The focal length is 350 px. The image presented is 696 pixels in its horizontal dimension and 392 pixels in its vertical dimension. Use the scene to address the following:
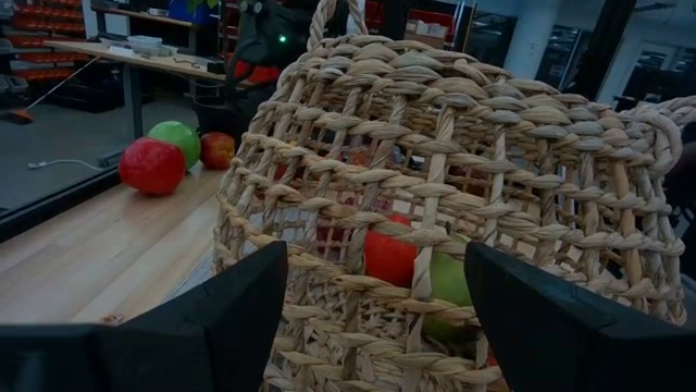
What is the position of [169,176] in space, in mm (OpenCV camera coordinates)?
(-253, -31, 488)

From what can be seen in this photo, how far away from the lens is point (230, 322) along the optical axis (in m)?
0.066

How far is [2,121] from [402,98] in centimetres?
367.7

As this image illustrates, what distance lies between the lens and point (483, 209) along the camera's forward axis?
0.140 m

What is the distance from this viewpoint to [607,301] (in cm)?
6.8

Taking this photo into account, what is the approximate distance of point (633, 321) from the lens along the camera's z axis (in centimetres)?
6.0

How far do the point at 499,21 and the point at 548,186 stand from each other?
504.3 centimetres

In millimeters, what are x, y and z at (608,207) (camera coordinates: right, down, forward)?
(119, 4, 161)

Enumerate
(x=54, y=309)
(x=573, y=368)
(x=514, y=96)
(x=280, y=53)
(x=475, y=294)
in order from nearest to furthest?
(x=573, y=368) < (x=475, y=294) < (x=514, y=96) < (x=54, y=309) < (x=280, y=53)

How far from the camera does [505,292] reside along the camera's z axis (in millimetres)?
84

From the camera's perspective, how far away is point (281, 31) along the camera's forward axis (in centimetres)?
43.9

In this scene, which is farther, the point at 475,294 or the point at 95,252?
the point at 95,252

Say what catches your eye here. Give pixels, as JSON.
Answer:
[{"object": "basket", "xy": [457, 163]}]

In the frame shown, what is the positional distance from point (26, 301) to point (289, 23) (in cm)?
38.9

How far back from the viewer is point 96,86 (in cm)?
320.4

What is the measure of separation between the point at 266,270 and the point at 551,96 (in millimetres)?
169

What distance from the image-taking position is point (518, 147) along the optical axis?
166 millimetres

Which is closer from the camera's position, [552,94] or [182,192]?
[552,94]
